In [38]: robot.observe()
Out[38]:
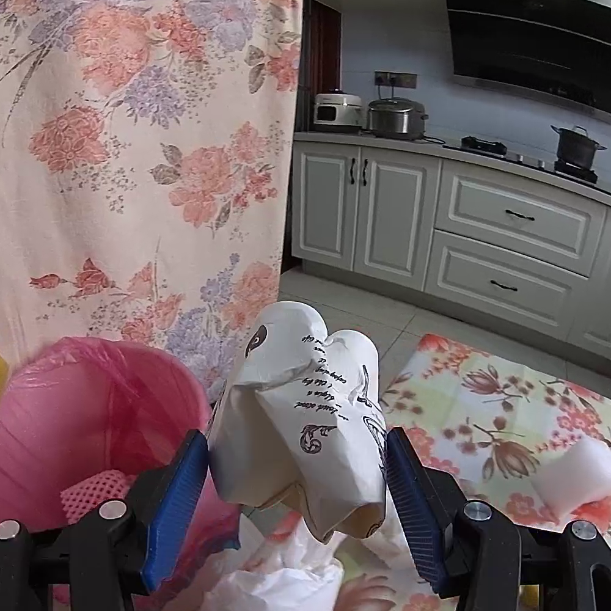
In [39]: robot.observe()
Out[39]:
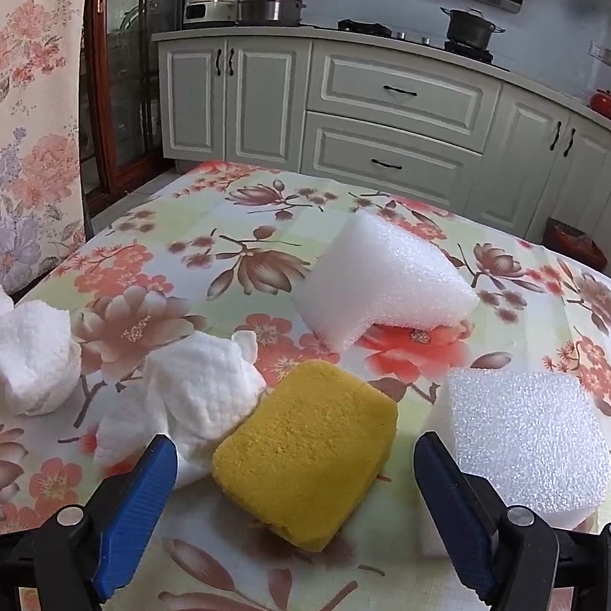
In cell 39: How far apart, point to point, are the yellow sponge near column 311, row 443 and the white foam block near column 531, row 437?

About 7.8 centimetres.

